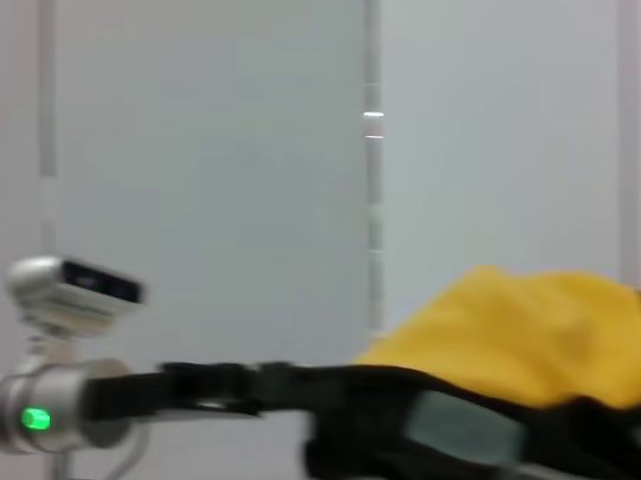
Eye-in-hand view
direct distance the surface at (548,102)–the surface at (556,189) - 84 millimetres
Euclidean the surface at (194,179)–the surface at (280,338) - 224 millimetres
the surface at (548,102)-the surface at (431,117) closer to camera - the surface at (548,102)
